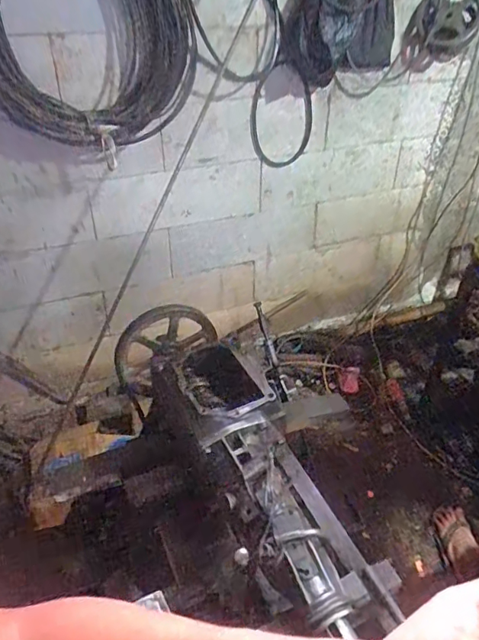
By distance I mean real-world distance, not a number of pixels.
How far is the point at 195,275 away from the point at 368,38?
0.922m

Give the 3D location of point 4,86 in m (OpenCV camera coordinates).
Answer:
(-0.563, -0.557, 1.170)

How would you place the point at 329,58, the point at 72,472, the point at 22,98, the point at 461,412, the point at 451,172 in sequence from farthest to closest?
the point at 451,172 > the point at 461,412 > the point at 329,58 > the point at 22,98 > the point at 72,472

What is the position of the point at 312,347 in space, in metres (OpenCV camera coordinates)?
(0.303, 0.116, 2.036)

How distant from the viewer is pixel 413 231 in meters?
2.023

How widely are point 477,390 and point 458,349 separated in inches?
8.86

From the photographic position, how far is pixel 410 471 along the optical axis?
64.60 inches

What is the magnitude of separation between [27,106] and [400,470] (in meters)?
1.573

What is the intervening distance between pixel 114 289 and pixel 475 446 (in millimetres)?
1286

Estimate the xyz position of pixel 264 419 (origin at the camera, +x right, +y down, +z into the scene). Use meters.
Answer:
(0.042, 0.169, 0.832)

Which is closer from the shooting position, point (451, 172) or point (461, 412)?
point (461, 412)

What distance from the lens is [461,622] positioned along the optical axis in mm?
241

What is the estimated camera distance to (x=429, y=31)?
5.138ft

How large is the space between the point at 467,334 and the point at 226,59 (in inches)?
52.62

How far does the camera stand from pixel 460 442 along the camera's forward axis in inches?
63.19

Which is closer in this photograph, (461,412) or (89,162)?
(89,162)

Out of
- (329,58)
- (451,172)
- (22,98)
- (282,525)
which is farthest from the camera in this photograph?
(451,172)

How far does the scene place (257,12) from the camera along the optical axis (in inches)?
49.53

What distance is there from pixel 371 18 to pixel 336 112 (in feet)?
0.884

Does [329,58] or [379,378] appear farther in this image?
[379,378]

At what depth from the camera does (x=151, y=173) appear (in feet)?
4.656

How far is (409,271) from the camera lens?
2.109 meters

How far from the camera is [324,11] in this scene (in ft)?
4.253
